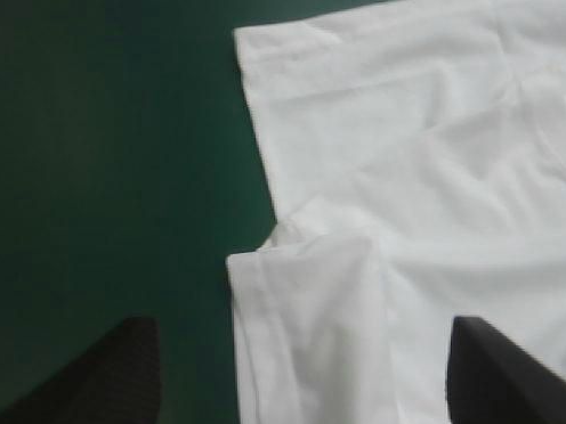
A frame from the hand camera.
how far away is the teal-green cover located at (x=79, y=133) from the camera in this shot Somewhere near 35.9 centimetres.
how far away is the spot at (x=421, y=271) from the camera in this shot Somewhere near 31.8 centimetres.
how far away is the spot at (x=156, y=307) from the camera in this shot Somewhere near 32.6 centimetres.
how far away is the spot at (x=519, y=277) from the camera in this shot Somewhere near 31.4 centimetres.
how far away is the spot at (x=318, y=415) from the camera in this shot Somewhere near 30.3 centimetres.
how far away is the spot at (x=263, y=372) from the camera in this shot Somewhere near 31.1 centimetres.
